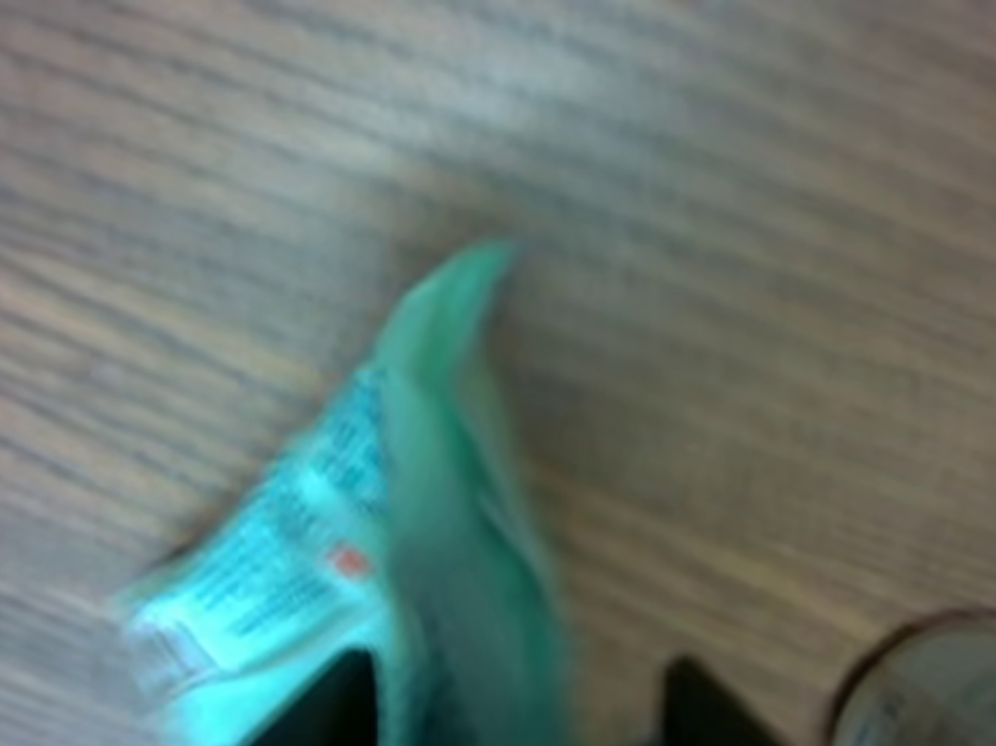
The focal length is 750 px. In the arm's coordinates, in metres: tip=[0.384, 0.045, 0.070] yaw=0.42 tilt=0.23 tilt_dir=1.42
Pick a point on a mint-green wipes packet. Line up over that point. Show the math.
Mint-green wipes packet: at (265, 591)
Spot straight below the gripper: (485, 490)
Offset right in the picture ≈ -0.046 m
Offset up in the picture ≈ -0.015 m
Picture right, in the arm's axes = (cos(yaw), sin(yaw)) = (cos(0.42), sin(0.42)) = (0.913, 0.408)
Picture up, in the arm's axes = (-sin(yaw), cos(yaw)) = (-0.408, 0.913)
Move = offset right × picture right + offset up × picture up = -0.046 × (0.913, 0.408) + (-0.015) × (-0.408, 0.913) = (-0.036, -0.032) m
New position = tip + move = (0.384, 0.045) + (-0.036, -0.032) = (0.348, 0.013) m
Length of the move = √((-0.036)² + (-0.032)²) = 0.048 m
Lined up before the move (within 0.02 m)? 0.048 ≥ 0.02, so no
